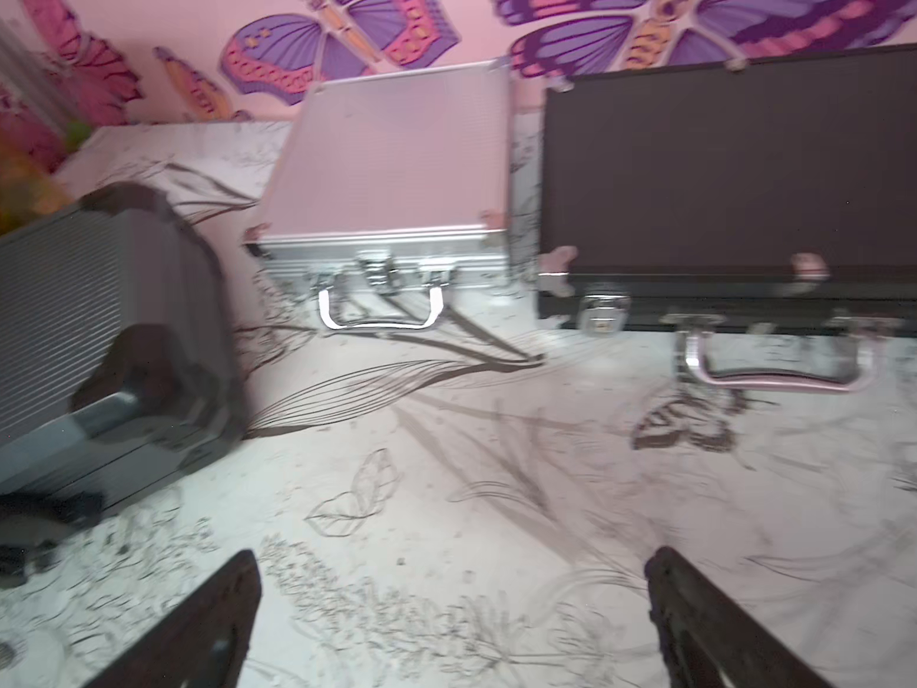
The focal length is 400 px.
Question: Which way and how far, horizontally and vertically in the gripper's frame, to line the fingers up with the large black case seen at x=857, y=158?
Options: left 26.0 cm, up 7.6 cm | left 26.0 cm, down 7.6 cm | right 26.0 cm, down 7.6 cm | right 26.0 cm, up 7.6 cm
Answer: right 26.0 cm, up 7.6 cm

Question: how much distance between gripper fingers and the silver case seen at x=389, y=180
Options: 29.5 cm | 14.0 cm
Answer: 29.5 cm

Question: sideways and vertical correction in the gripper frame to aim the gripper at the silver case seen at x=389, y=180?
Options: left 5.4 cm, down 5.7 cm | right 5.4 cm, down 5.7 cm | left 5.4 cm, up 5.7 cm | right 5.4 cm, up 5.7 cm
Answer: left 5.4 cm, up 5.7 cm

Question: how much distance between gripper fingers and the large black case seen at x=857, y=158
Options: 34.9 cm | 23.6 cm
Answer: 34.9 cm

